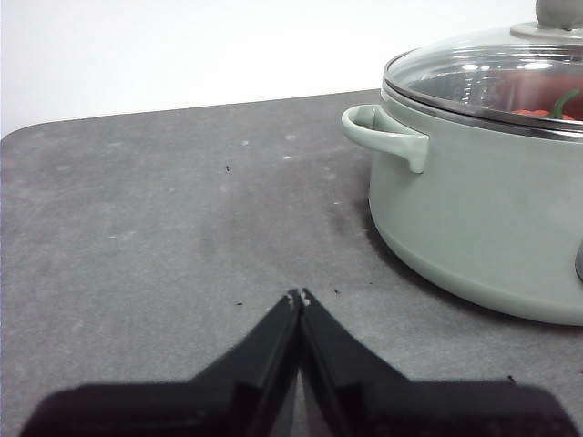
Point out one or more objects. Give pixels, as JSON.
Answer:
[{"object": "pumpkin", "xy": [556, 112]}, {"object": "lid", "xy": [492, 78]}]

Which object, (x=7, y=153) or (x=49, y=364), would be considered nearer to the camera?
(x=49, y=364)

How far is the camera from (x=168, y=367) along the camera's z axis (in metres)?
0.260

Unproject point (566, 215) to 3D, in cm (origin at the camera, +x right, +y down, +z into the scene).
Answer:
(13.8, -0.2, 21.4)

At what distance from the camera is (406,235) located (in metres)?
0.290

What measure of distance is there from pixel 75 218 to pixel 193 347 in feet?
0.775

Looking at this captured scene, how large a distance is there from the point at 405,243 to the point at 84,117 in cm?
65.9

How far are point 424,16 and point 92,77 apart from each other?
600mm

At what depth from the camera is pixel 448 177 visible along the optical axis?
0.244 m

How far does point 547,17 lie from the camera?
0.865ft

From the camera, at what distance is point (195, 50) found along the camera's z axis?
2.353 ft

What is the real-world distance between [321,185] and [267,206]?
0.071m

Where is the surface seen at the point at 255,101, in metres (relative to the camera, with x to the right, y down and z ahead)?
(-0.079, -0.219, 0.769)

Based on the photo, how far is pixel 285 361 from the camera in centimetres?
10.1

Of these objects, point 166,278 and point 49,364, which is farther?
point 166,278

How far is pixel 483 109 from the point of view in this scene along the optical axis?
0.222 m

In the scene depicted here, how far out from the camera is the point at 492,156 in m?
0.221

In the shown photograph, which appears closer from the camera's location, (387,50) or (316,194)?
(316,194)
